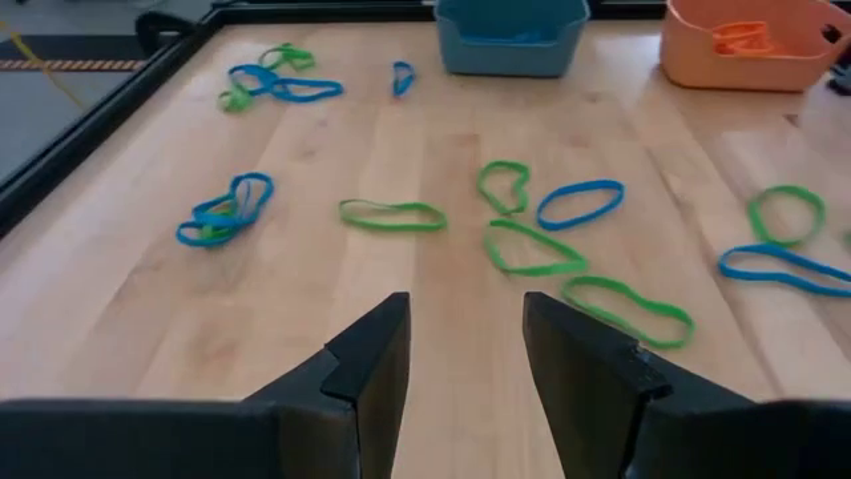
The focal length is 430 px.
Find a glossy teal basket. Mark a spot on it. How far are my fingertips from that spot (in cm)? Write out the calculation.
Where the fingertips would meet: at (469, 319), depth ≈ 11.0 cm
Glossy teal basket: at (521, 53), depth ≈ 43.4 cm
Ahead = object depth - fingertip depth = 43.4 - 11.0 = 32.4 cm
Right of the fingertips ≈ 8.4 cm
Down from the fingertips ≈ -21.1 cm
Straight-line distance = sqrt(ahead^2 + right^2 + down^2) = sqrt(32.4^2 + 8.4^2 + (-21.1)^2) = 39.6 cm
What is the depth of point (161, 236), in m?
0.30
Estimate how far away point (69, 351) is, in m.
0.24
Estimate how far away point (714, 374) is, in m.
0.22
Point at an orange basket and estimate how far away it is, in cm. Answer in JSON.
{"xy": [739, 44], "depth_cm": 41.4}
